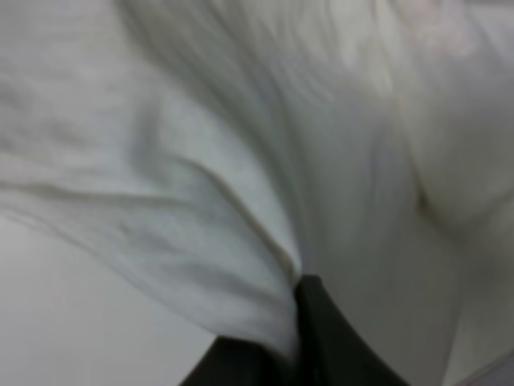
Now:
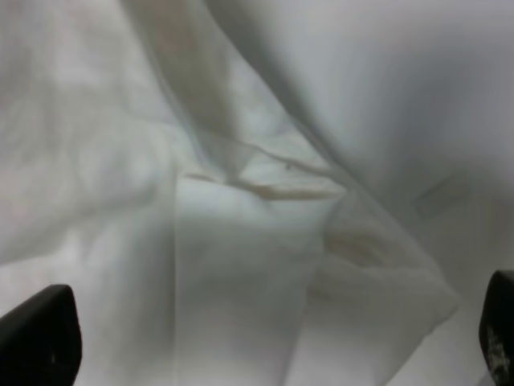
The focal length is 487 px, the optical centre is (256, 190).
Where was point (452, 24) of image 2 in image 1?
out of view
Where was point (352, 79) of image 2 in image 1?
out of view
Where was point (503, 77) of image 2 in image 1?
out of view
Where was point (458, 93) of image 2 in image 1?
out of view
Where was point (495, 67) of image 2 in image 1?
out of view
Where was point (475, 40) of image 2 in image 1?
out of view
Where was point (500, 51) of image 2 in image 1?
out of view
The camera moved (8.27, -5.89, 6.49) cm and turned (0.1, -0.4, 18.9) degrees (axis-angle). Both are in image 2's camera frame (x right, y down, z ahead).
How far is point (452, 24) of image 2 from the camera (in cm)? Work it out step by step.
Same point in image 1: out of view, so can't triangulate
Estimated depth ≈ 22.1 cm
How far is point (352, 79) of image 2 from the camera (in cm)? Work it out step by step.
Same point in image 1: out of view, so can't triangulate
Estimated depth ≈ 21.2 cm
